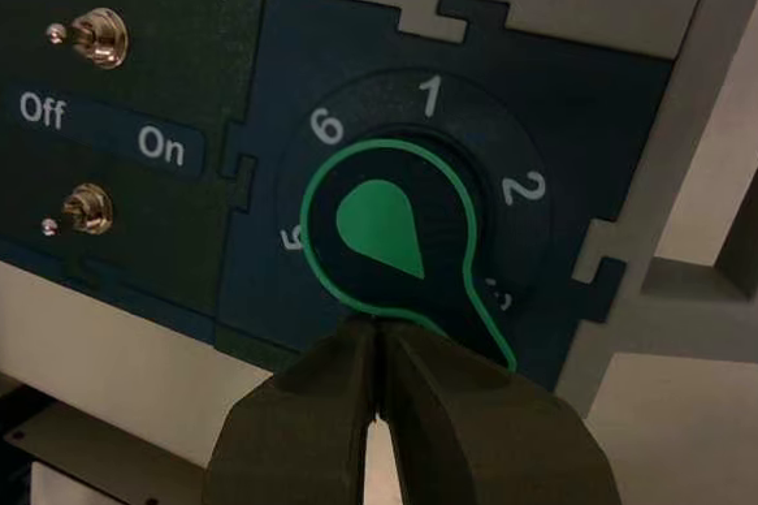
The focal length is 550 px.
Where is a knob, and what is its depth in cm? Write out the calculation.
Location: (100, 33)
Opposite edges: (81, 53), (104, 8)
Size in pixels = √((104 − 81)² + (53 − 8)²) = 51 px
Real size ≈ 1.5 cm
Depth = focal length × real size ÷ size in pixels = 550 × 1.5 ÷ 51 = 16.2 cm
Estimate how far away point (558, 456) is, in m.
0.07
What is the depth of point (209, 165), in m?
0.16
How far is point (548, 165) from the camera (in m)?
0.13
